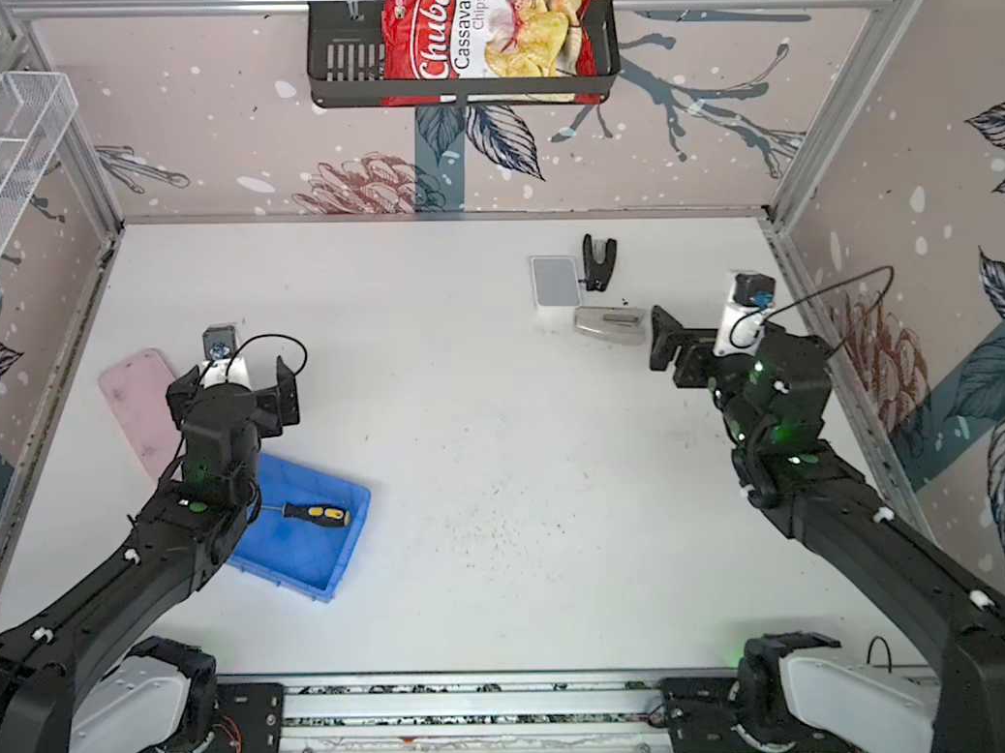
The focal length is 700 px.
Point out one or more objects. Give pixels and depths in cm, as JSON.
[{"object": "black stapler", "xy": [596, 272], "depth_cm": 113.1}, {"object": "red cassava chips bag", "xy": [444, 19], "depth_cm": 89.2}]
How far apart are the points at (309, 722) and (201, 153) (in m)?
0.835
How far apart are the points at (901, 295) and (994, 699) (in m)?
0.695
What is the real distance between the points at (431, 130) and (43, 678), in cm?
91.0
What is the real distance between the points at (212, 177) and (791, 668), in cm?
103.9
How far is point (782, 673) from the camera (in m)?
0.643
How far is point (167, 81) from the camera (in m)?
1.072
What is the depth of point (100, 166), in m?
1.190
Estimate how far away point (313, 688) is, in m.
0.778
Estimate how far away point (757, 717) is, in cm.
67.4
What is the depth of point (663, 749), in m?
0.741
